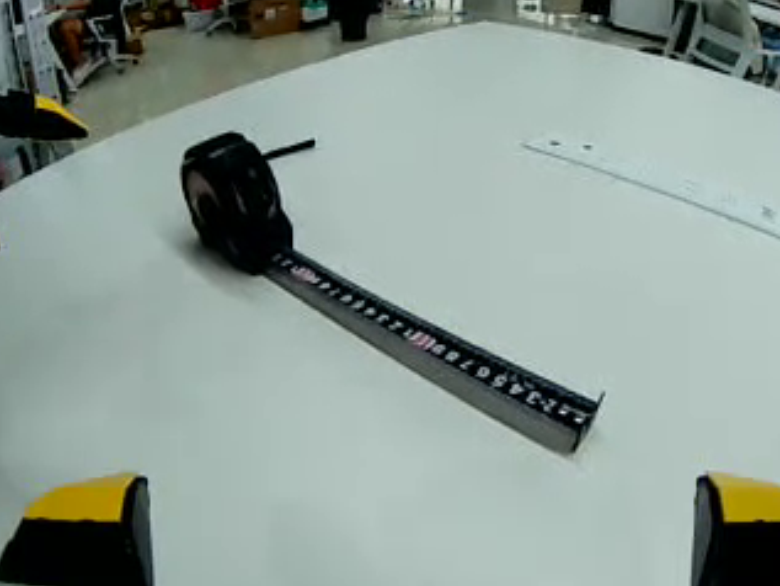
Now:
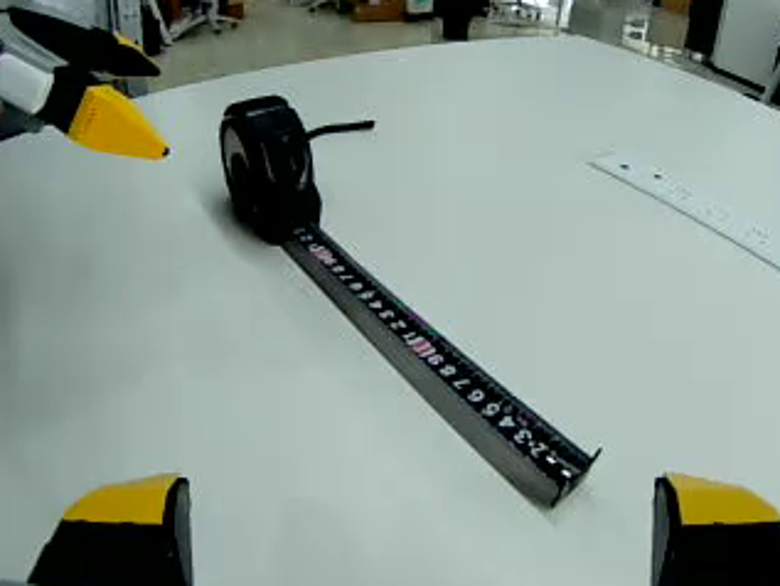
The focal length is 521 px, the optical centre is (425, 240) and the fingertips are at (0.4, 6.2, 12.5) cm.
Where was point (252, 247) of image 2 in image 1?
[232, 279]
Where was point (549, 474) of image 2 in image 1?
[565, 424]
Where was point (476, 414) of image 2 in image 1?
[487, 388]
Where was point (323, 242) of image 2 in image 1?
[303, 263]
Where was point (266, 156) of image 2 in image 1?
[236, 192]
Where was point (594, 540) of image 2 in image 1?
[613, 472]
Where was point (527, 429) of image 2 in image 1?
[536, 391]
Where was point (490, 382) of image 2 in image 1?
[493, 358]
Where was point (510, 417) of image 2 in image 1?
[518, 384]
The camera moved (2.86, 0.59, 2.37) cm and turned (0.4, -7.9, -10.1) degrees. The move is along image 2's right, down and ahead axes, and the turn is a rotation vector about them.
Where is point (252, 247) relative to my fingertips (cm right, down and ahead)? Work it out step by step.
Same point in image 1: (232, 279)
Lens distortion: small
Without the rotation = (232, 279) rotated by (-0.4, 7.9, 10.1) degrees = (306, 254)
Disparity in x = 306 - 252 = 54 px
Pixels from centre = 306 - 425 = -119 px
Depth = (focal length * move right - pixels from centre * move ahead) / disparity = (521 * 2.86 - (-119) * 2.37) / 54 = (1490.06 - (-282.03)) / 54 = 1772.09 / 54 = 32.8 cm
Right of the camera: about -11.4 cm
Down from the camera: about 0.5 cm
Offset = (right, down, depth) - fingertips = (-11.4, 0.5, 32.8) - (0.4, 6.2, 12.5) = (-11.8, -5.7, 20.3) cm
Would closing now pinch that exact spot? no
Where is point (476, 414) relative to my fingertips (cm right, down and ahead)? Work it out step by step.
Same point in image 1: (487, 388)
Lens distortion: small
Without the rotation = (487, 388) rotated by (-0.4, 7.9, 10.1) degrees = (533, 411)
Disparity in x = 533 - 476 = 57 px
Pixels from centre = 533 - 425 = 108 px
Depth = (focal length * move right - pixels from centre * move ahead) / disparity = (521 * 2.86 - 108 * 2.37) / 57 = (1490.06 - 255.96) / 57 = 1234.1 / 57 = 21.7 cm
Right of the camera: about 2.2 cm
Down from the camera: about 7.6 cm
Offset = (right, down, depth) - fingertips = (2.2, 7.6, 21.7) - (0.4, 6.2, 12.5) = (1.8, 1.4, 9.2) cm
Would closing now pinch that exact spot? no
